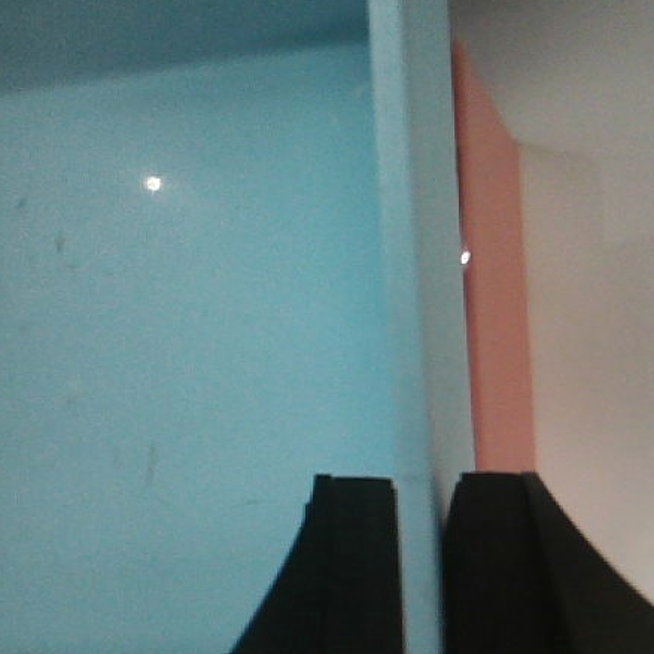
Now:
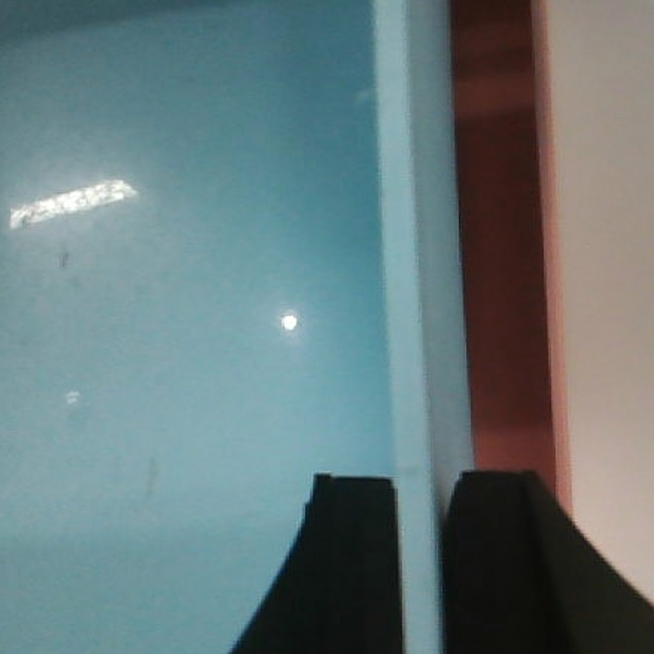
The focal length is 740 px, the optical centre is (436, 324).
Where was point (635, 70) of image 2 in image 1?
[581, 189]
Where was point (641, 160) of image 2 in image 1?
[586, 251]
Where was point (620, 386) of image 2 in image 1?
[572, 415]
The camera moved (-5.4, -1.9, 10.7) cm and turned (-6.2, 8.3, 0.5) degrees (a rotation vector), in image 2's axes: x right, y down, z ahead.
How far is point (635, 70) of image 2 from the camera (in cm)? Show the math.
Match in image 1: (581, 189)
Lens distortion: small
With the camera's turn undone = (581, 189) rotated by (6.2, -8.3, -0.5) degrees = (473, 107)
Shift in x = 473 - 635 = -162 px
Pixels from centre = 473 - 436 = 37 px
Depth = (focal length * move right - pixels from centre * move ahead) / shift = (740 * (-5.4) - 37 * 10.7) / (-162) = (-3996 - 395.9) / (-162) = -4391.9 / (-162) = 27.1 cm
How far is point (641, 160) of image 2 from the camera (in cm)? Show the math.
Match in image 1: (586, 251)
Lens distortion: small
With the camera's turn undone = (586, 251) rotated by (6.2, -8.3, -0.5) degrees = (477, 170)
Shift in x = 477 - 641 = -164 px
Pixels from centre = 477 - 436 = 41 px
Depth = (focal length * move right - pixels from centre * move ahead) / shift = (740 * (-5.4) - 41 * 10.7) / (-164) = (-3996 - 438.7) / (-164) = -4434.7 / (-164) = 27.0 cm
